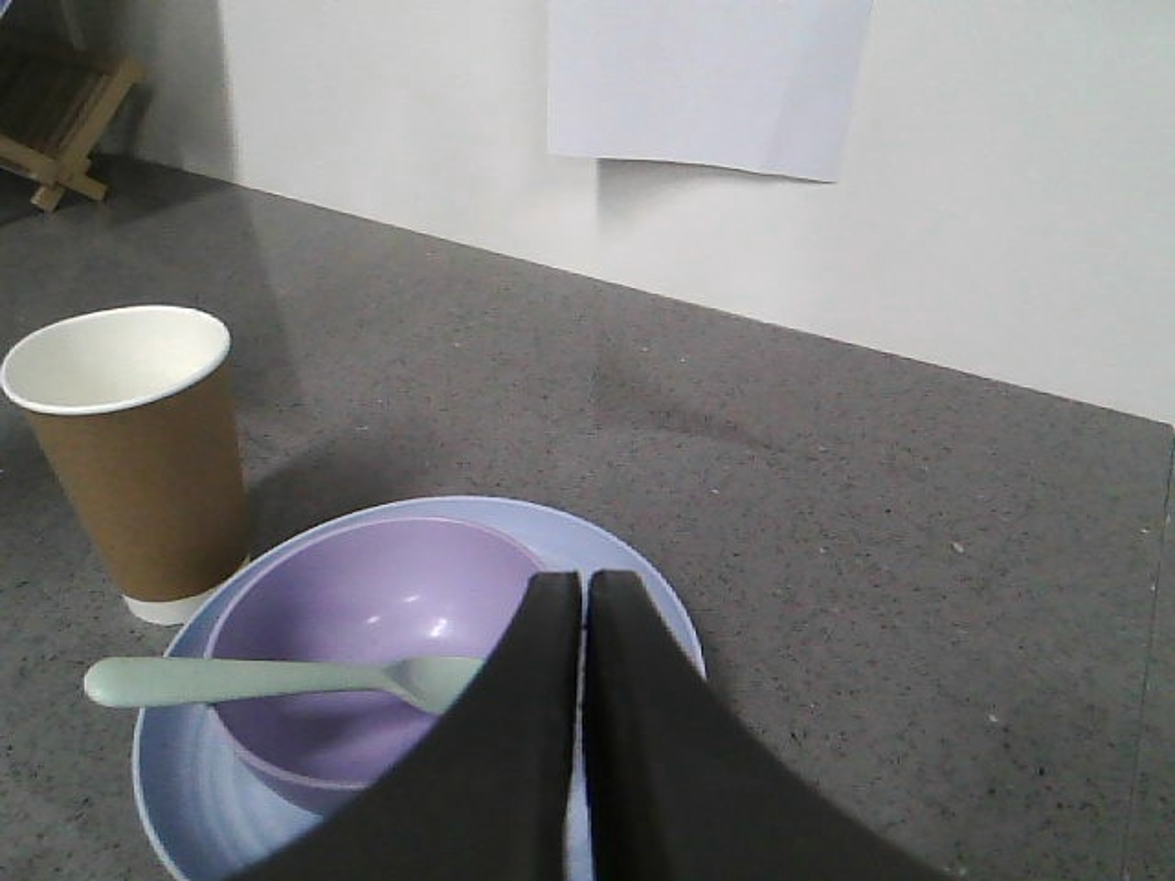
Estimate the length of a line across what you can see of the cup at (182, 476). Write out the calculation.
Physical size ~ 13.5 cm
Edge pixels: (89, 315), (236, 569)
Apparent size = sqrt((236 - 89)**2 + (569 - 315)**2) = 293 px
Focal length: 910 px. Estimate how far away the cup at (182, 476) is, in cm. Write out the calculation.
Depth = focal length * physical size / apparent size = 910 * 13.5 / 293 = 41.9 cm
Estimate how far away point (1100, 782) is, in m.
0.368
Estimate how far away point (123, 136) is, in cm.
103.2
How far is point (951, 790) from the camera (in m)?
0.365
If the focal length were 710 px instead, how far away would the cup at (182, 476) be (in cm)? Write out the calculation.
Depth = focal length * physical size / apparent size = 710 * 13.5 / 293 = 32.7 cm
